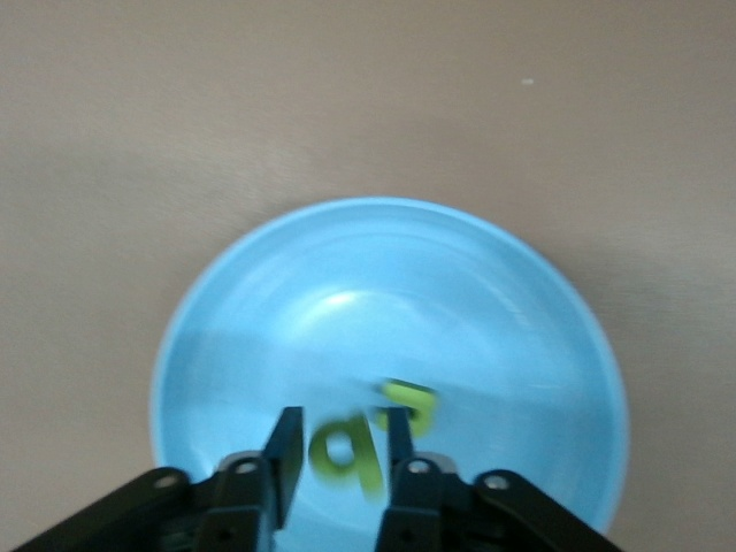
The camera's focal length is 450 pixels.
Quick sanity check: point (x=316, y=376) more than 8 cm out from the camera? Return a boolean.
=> True
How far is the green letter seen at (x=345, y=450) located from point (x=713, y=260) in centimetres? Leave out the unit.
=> 18.3
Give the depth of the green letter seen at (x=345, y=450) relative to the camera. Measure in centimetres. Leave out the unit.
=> 20.2
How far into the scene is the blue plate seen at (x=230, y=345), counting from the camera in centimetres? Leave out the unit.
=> 20.5
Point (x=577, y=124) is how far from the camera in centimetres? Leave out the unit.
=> 19.4
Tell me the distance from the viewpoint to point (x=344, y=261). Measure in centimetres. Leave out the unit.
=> 19.9
